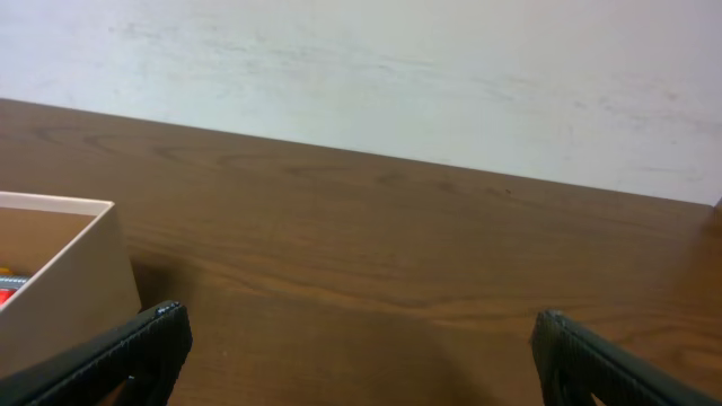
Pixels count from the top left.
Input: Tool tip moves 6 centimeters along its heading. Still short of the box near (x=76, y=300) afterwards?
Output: yes
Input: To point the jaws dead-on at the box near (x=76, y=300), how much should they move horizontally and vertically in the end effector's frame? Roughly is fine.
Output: left by 16 centimeters; down by 7 centimeters
